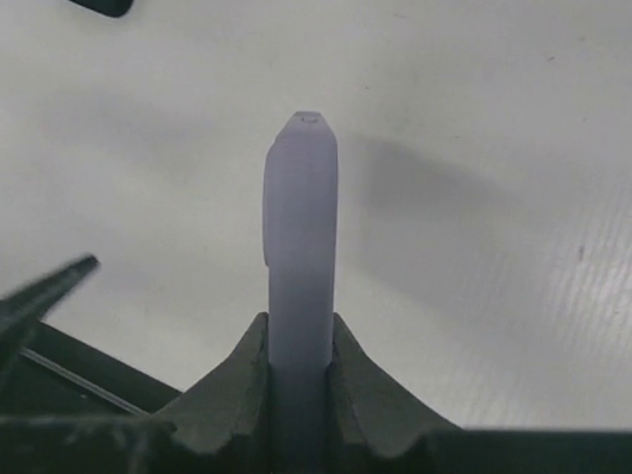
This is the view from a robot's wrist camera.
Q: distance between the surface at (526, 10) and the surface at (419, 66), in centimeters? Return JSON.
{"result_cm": 6.1}

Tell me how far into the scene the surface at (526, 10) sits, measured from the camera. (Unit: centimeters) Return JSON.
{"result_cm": 29.0}

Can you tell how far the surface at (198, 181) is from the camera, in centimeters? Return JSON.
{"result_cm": 36.5}

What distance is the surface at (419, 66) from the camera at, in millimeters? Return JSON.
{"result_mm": 311}

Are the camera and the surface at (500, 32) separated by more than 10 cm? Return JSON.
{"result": true}

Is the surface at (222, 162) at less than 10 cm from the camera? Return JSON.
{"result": false}

